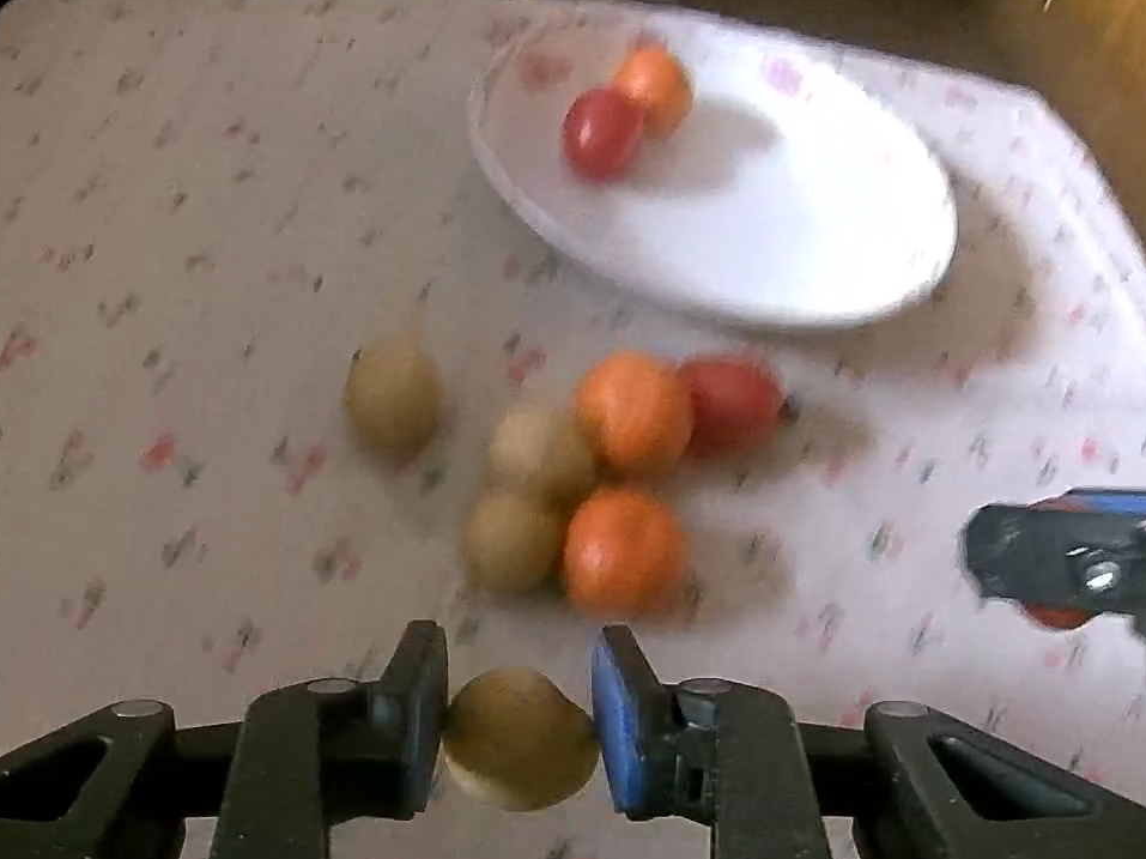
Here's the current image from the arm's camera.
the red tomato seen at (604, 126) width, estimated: 2.9 centimetres
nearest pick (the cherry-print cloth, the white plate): The cherry-print cloth
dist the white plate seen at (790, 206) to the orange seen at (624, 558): 18.8 centimetres
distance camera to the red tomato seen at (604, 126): 31.2 centimetres
